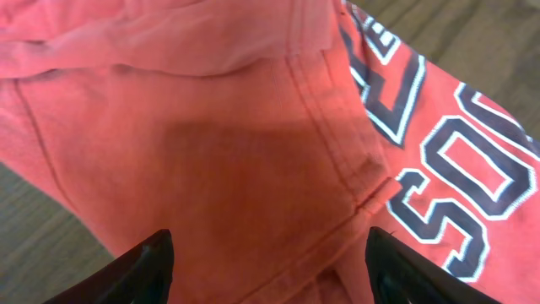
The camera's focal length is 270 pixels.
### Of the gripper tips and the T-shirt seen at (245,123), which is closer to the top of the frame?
the T-shirt seen at (245,123)

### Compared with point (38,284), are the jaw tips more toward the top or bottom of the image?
top

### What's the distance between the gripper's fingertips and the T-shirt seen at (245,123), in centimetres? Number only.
6.0

